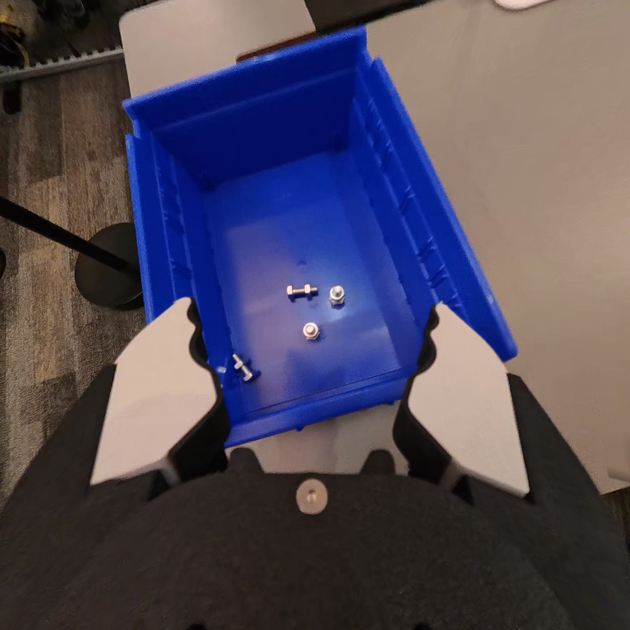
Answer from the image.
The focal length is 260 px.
(1) Distance of the blue bin near [422, 191] from the lens (m)? A rough figure will do. Return JSON.
Solution: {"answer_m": 0.19}
(2) Give me the depth of the point at [578, 11]. Measure in m. A rough figure will do. Return JSON.
Solution: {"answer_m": 0.33}
(3) Is the point at [293, 10] more distant from the camera than 0.74 m? Return JSON.
Solution: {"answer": false}
